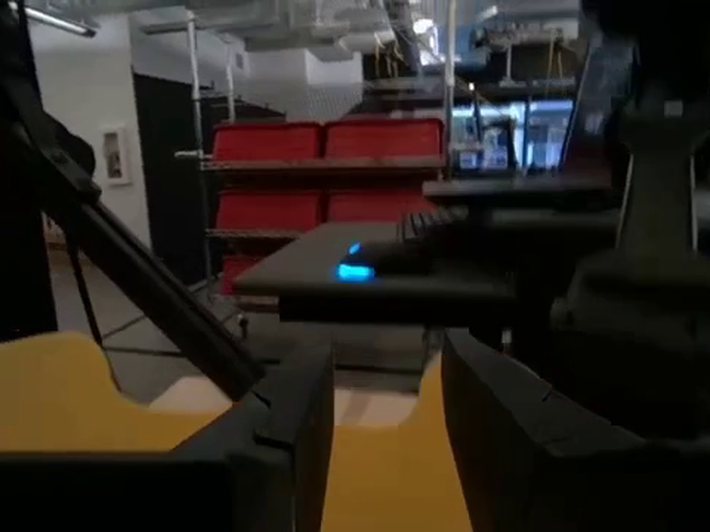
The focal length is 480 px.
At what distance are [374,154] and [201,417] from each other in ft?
6.320

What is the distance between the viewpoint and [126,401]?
0.881 feet

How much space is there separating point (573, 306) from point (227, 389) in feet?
0.610

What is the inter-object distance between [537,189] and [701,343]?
1.378 feet

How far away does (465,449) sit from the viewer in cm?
8.6

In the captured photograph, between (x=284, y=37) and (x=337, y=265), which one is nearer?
(x=337, y=265)

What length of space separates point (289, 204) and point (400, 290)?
1.666 metres

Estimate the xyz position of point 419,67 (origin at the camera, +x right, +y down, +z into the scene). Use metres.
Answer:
(0.549, -1.719, 4.169)

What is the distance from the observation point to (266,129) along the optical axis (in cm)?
213.3

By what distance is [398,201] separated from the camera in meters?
2.127

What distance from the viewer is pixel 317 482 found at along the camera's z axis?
0.261 feet

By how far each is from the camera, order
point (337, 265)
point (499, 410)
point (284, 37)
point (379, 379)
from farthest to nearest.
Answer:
point (284, 37)
point (379, 379)
point (337, 265)
point (499, 410)

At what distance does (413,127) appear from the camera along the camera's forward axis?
6.833 ft

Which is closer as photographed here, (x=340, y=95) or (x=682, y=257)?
(x=682, y=257)

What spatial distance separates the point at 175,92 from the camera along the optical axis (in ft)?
9.999

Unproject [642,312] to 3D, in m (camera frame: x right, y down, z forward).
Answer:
(0.129, 0.021, 0.220)

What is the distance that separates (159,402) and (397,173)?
180.1cm

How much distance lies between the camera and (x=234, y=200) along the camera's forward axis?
2200 millimetres

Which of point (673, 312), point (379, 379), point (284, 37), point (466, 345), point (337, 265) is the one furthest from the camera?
point (284, 37)

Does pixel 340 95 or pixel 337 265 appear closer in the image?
pixel 337 265

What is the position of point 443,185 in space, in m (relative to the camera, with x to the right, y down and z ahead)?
(0.128, -0.118, 0.711)

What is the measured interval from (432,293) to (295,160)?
165.3 centimetres

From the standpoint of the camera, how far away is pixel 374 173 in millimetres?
2108
